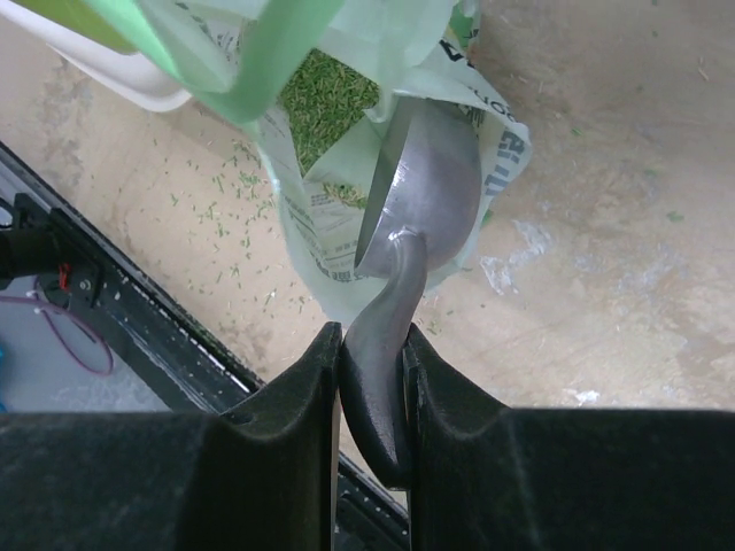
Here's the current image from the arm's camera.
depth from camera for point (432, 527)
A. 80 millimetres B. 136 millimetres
A.
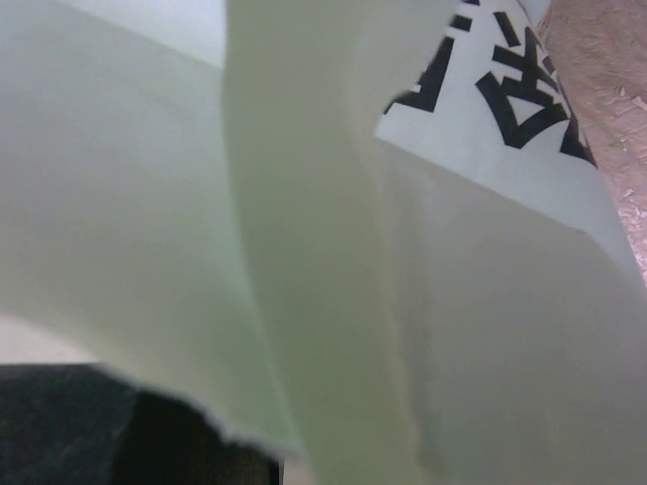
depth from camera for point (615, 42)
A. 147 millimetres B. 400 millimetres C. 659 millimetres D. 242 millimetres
A.
